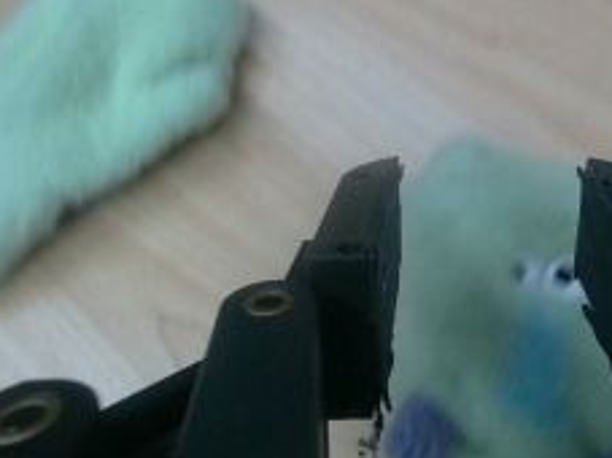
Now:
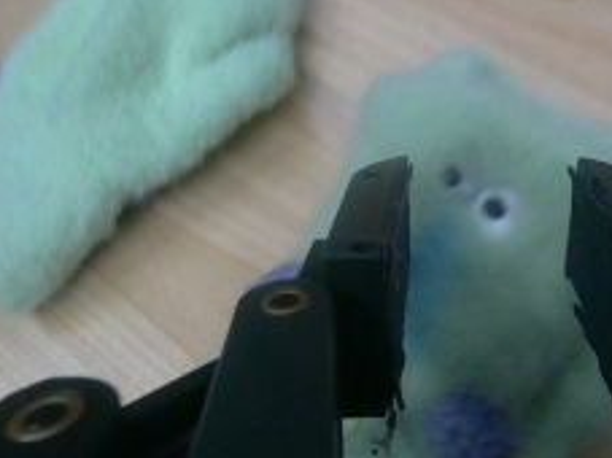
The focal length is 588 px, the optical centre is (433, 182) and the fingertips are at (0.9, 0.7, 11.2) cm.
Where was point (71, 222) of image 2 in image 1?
[15, 220]
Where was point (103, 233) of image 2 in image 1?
[44, 231]
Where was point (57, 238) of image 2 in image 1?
[2, 233]
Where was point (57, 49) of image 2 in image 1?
[16, 59]
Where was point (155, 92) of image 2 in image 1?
[99, 110]
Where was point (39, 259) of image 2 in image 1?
out of view
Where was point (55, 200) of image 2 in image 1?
[2, 199]
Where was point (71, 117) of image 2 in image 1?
[22, 125]
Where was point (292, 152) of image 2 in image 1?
[227, 169]
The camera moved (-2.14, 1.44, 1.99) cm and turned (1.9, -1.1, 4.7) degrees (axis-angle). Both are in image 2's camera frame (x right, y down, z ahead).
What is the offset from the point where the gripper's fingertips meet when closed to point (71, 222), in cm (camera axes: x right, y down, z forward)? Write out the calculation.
Match in image 1: (15, 220)
Lens distortion: small
With the camera's turn undone = (15, 220) rotated by (-1.9, 1.1, -4.7) degrees = (36, 272)
Parallax in y = 272 - 222 = 50 px
Pixels from centre = 272 - 182 = 90 px
Depth = (focal length * move down - pixels from centre * move ahead) / parallax = (588 * 1.44 - 90 * 1.99) / 50 = (846.72 - 179.1) / 50 = 667.62 / 50 = 13.4 cm
Right of the camera = (x - centre x) * depth / focal length = (71 - 433) * 13.4 / 588 = -8.2 cm
Down from the camera = (y - centre y) * depth / focal length = (222 - 182) * 13.4 / 588 = 0.9 cm
From the fingertips = (right, down, depth) - fingertips = (-8.2, 0.9, 13.4) - (0.9, 0.7, 11.2) = (-9.1, 0.2, 2.2) cm
Between the fingers? no
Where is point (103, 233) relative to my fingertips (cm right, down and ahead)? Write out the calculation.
Match in image 1: (44, 231)
Lens distortion: small
With the camera's turn undone = (44, 231) rotated by (-1.9, 1.1, -4.7) degrees = (64, 281)
Parallax in y = 281 - 233 = 48 px
Pixels from centre = 281 - 182 = 99 px
Depth = (focal length * move down - pixels from centre * move ahead) / parallax = (588 * 1.44 - 99 * 1.99) / 48 = (846.72 - 197.01) / 48 = 649.71 / 48 = 13.5 cm
Right of the camera = (x - centre x) * depth / focal length = (103 - 433) * 13.5 / 588 = -7.6 cm
Down from the camera = (y - centre y) * depth / focal length = (233 - 182) * 13.5 / 588 = 1.2 cm
From the fingertips = (right, down, depth) - fingertips = (-7.6, 1.2, 13.5) - (0.9, 0.7, 11.2) = (-8.5, 0.5, 2.3) cm
Between the fingers? no
